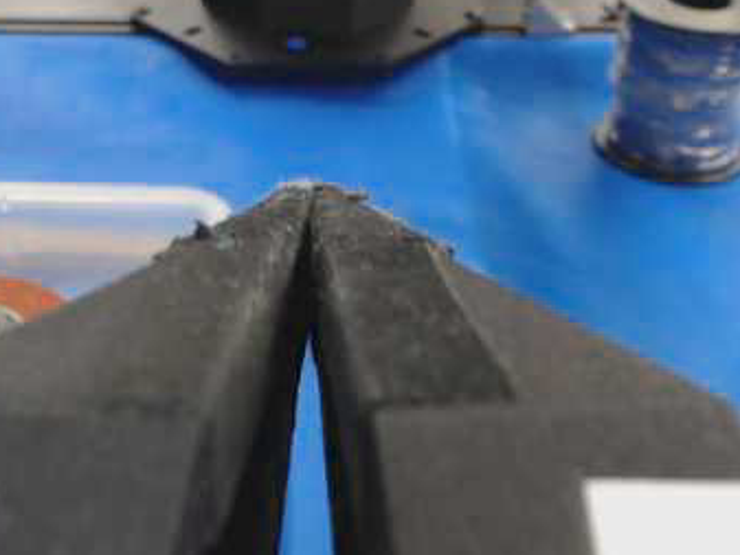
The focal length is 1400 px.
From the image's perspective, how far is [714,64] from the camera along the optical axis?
2.167 feet

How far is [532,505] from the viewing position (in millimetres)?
85

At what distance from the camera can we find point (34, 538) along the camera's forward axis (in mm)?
82

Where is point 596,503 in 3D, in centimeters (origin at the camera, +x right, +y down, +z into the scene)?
(1.3, 1.3, 8.4)

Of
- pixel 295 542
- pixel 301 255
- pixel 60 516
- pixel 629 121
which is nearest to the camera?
pixel 60 516

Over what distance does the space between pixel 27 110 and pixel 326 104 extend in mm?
156

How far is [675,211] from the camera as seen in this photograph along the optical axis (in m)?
0.69

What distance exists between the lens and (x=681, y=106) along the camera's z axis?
0.68 metres

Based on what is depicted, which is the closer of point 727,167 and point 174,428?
point 174,428

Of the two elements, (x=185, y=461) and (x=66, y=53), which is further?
(x=66, y=53)

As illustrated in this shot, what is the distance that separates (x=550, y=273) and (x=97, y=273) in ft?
0.71

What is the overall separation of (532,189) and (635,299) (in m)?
0.09

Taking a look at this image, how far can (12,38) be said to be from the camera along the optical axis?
77.4 centimetres

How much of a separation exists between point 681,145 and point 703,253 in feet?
0.19

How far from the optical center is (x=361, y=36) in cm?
76.5

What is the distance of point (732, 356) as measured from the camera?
602mm

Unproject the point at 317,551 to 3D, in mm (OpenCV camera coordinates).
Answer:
(-19, 95, 495)

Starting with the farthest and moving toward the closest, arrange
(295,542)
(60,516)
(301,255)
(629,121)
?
(629,121), (295,542), (301,255), (60,516)

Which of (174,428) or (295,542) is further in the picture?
(295,542)

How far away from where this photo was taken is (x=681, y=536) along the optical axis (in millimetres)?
80

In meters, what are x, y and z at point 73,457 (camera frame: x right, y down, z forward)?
(-0.019, 0.012, 0.090)

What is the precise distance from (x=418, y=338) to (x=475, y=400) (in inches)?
0.51
